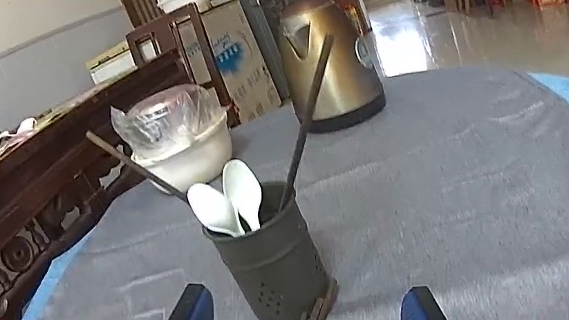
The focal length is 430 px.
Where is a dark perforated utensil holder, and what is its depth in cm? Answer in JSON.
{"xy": [274, 262], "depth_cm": 31.2}
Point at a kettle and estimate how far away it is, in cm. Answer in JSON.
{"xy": [350, 95], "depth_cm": 64.6}
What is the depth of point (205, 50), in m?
1.69
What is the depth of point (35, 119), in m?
0.77
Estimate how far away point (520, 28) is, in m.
2.80
